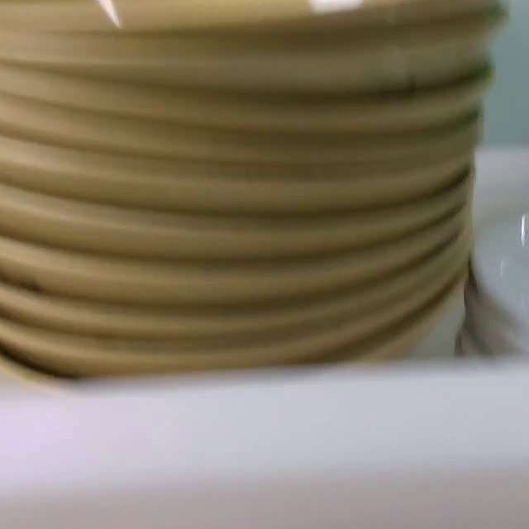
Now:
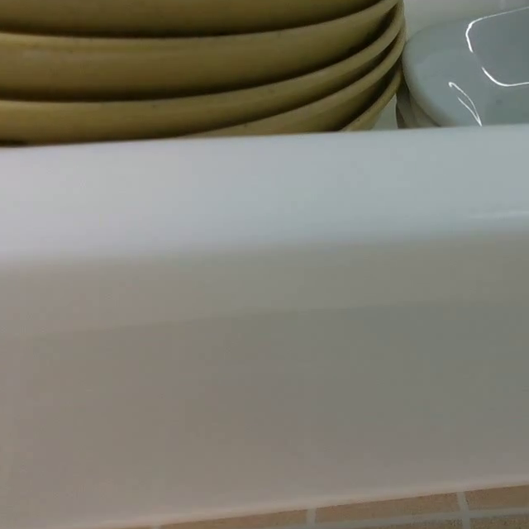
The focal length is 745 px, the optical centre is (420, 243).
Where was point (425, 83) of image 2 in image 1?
[489, 276]
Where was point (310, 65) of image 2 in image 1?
[391, 273]
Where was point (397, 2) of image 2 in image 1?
[464, 209]
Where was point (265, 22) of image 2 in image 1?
[356, 244]
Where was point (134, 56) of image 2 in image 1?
[250, 277]
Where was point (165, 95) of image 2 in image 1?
[271, 305]
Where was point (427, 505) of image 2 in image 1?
out of view
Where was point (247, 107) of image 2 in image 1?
[337, 313]
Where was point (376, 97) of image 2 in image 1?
[445, 290]
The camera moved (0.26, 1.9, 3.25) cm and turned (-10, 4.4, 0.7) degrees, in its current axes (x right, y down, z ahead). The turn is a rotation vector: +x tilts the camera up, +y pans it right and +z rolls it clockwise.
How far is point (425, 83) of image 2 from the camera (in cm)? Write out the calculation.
Same point in image 1: (489, 276)
Lens distortion: small
Corrected for the turn = (489, 276) rotated by (10, -4.4, -0.7) degrees = (431, 145)
Shift in y = 145 − 83 = 62 px
Pixels from centre = 145 − 243 = -98 px
Depth = (focal length × move down − pixels from centre × move ahead) ÷ shift = (745 × 1.9 − (-98) × 3.25) ÷ 62 = (1415.5 − (-318.5)) ÷ 62 = 1734 ÷ 62 = 28.0 cm
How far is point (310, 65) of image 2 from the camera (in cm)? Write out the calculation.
Same point in image 1: (391, 273)
Lens distortion: small
Corrected for the turn = (391, 273) rotated by (10, -4.4, -0.7) degrees = (332, 143)
Shift in y = 143 − 65 = 78 px
Pixels from centre = 143 − 243 = -100 px
Depth = (focal length × move down − pixels from centre × move ahead) ÷ shift = (745 × 1.9 − (-100) × 3.25) ÷ 78 = (1415.5 − (-325)) ÷ 78 = 1740.5 ÷ 78 = 22.3 cm
